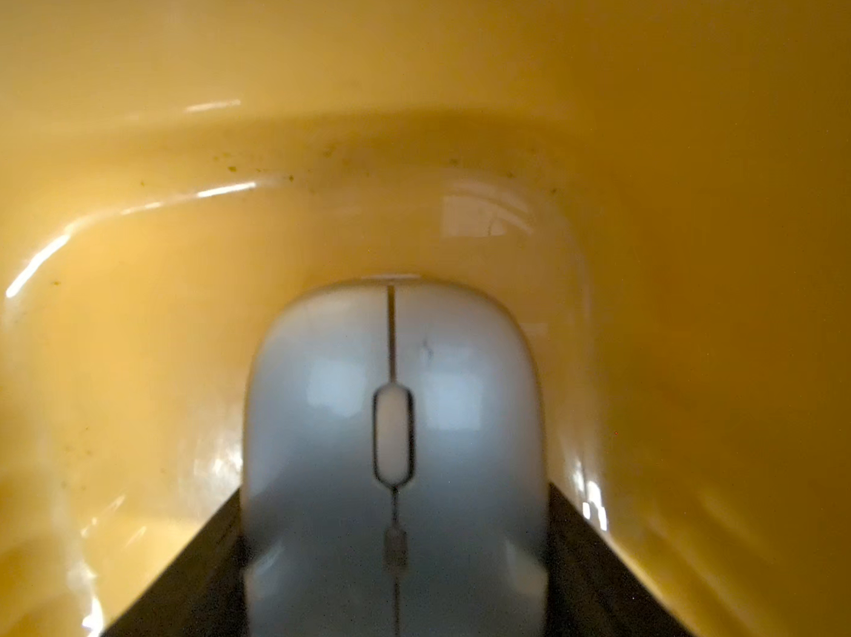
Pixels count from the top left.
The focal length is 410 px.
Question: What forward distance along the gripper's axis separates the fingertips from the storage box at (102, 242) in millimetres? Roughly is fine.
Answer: Roughly 13mm ahead of the tips.

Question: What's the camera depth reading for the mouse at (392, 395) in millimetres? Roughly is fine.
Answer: Maybe 70mm.

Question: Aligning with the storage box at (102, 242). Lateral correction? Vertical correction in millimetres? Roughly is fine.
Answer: Go 62mm to the left and 56mm up.

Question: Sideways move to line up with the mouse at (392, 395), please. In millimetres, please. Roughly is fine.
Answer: Roughly 2mm to the left for the mouse at (392, 395).

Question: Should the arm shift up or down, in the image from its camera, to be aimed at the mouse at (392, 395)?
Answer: Go up.

